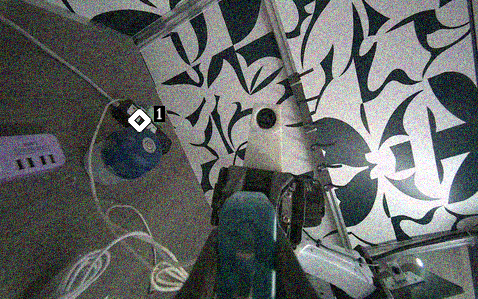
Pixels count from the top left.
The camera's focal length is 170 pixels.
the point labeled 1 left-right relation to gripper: left
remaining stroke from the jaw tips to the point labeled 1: 337 mm
